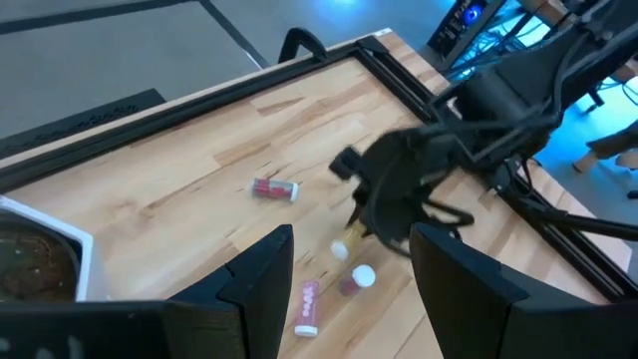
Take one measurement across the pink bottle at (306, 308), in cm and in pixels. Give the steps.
True span ≈ 6.8 cm
Opposite edges: (305, 336), (307, 281)
Span in pixels = √((307 - 305)² + (336 - 281)²) = 55 px
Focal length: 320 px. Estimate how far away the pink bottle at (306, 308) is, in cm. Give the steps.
Distance from the camera = focal length × true span / span in pixels = 320 × 6.8 / 55 = 39.6 cm
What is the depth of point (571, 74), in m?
0.289
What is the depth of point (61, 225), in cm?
24.7
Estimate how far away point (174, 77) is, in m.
1.575
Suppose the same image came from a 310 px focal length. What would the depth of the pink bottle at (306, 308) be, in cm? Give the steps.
Distance from the camera = focal length × true span / span in pixels = 310 × 6.8 / 55 = 38.3 cm
